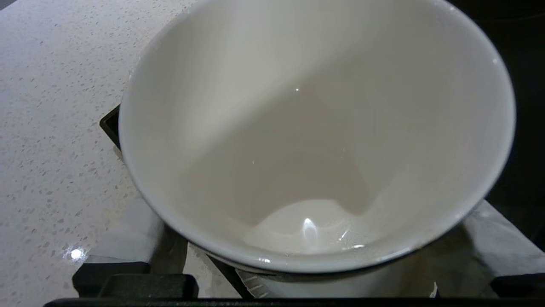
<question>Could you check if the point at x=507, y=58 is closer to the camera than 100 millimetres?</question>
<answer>No.</answer>
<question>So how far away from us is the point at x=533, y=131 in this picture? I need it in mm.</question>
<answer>164 millimetres.</answer>
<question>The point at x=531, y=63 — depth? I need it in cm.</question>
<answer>18.2 centimetres.</answer>
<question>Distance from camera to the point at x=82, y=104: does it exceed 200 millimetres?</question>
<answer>Yes.</answer>
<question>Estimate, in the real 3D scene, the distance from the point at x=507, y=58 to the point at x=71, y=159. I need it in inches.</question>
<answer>13.4 inches.</answer>
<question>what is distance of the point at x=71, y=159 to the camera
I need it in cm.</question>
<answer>23.2 centimetres.</answer>
